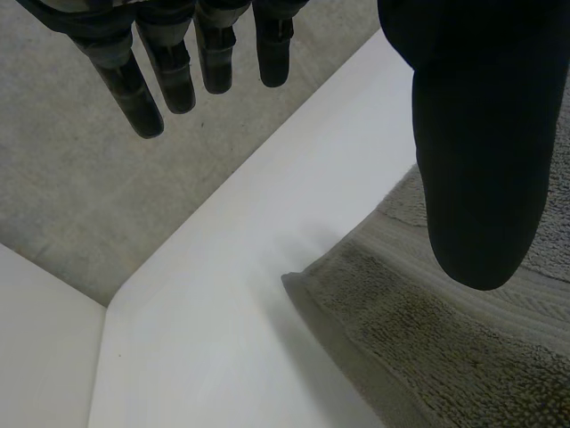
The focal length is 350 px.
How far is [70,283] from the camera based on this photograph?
0.60m

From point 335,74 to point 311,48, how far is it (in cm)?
6.5

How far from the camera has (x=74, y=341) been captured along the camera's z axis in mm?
481

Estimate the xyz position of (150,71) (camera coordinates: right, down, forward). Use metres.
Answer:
(-0.216, -0.232, 0.555)

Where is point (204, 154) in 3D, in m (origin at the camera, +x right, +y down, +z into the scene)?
(-0.147, -0.112, 0.629)

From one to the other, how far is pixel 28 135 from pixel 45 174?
6.2 centimetres

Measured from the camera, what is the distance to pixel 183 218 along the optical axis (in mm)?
647

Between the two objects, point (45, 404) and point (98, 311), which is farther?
point (98, 311)

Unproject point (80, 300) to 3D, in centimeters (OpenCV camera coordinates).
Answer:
(-34.4, 13.9, 58.2)

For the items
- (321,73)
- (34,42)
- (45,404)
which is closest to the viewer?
(45,404)

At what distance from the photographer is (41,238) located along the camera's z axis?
1.875 ft

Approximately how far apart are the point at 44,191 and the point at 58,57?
205 mm

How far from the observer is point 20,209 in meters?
0.55

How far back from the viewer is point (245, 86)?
0.62m

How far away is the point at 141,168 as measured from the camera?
0.60 m

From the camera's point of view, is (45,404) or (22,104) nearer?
(45,404)

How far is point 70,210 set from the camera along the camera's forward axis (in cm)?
57.6

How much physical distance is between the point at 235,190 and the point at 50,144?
0.964 feet

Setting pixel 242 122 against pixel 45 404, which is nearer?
pixel 45 404

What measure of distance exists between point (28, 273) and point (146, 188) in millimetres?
220

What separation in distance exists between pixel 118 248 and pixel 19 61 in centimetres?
31.6

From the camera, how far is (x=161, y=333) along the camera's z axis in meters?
0.42

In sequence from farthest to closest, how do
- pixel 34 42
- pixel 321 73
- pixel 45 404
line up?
pixel 321 73
pixel 34 42
pixel 45 404
